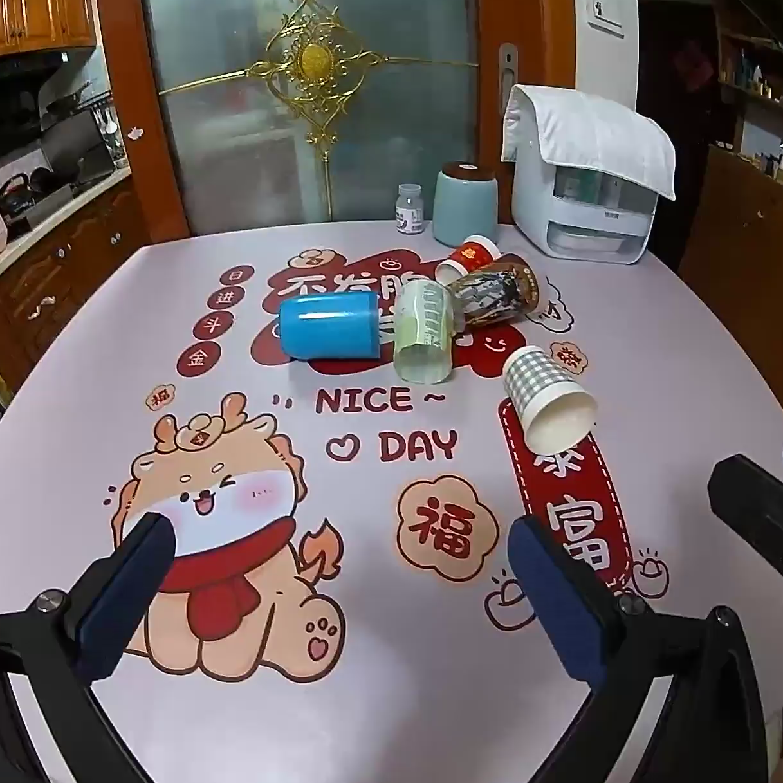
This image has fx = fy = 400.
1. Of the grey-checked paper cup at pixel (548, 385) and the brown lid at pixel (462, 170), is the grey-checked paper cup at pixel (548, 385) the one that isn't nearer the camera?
No
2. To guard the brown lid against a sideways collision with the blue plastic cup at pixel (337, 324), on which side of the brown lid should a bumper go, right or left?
Left
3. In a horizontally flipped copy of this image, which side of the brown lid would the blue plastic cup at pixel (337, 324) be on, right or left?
Right
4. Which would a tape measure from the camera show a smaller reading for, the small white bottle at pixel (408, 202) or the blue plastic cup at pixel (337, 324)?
The blue plastic cup
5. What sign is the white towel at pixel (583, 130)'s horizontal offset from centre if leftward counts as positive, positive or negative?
Negative
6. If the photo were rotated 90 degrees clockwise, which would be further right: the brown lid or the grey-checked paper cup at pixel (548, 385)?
The brown lid
